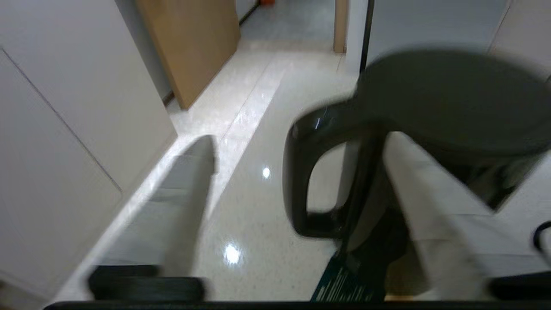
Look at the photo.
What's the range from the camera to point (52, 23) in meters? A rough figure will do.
1.0
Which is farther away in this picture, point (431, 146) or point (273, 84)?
point (273, 84)
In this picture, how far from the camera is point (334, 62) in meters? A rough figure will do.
2.3
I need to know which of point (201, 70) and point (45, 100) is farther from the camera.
point (201, 70)
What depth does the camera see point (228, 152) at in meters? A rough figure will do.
1.7
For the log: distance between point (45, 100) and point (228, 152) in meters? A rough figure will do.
0.9
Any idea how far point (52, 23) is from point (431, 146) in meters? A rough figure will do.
1.4
